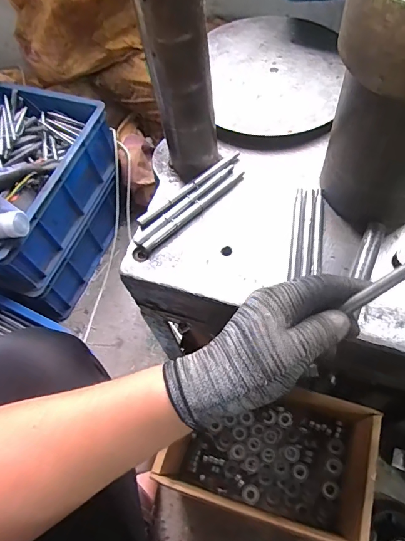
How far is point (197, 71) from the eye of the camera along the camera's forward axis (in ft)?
1.314

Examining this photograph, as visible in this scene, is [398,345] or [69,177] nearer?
[398,345]

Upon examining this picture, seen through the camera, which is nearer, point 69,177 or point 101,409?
point 101,409

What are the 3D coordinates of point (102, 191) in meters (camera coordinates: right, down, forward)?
(-0.236, -0.188, 0.948)

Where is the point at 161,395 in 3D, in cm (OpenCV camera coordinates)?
(-3.0, 9.3, 29.6)

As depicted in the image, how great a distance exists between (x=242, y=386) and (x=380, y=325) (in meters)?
0.205

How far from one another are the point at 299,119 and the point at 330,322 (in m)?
0.345

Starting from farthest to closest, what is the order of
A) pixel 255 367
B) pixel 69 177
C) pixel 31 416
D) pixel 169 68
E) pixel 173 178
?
pixel 69 177
pixel 173 178
pixel 169 68
pixel 31 416
pixel 255 367

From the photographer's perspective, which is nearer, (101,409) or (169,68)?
(101,409)

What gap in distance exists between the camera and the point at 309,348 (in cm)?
27.6

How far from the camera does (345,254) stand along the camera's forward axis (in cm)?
44.8

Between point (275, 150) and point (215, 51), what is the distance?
204 mm

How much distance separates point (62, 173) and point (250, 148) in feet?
1.366

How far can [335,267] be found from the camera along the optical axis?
0.439 meters

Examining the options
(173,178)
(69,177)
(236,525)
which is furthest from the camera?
(69,177)

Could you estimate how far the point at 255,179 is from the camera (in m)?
0.506

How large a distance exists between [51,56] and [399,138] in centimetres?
87.5

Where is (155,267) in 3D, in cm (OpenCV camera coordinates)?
(-5.5, -0.4, 46.5)

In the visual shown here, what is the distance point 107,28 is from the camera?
944mm

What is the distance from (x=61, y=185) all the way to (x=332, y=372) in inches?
25.52

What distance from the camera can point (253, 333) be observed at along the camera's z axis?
28.6 centimetres

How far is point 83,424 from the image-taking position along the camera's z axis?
0.957 feet

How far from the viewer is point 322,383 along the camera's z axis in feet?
2.535
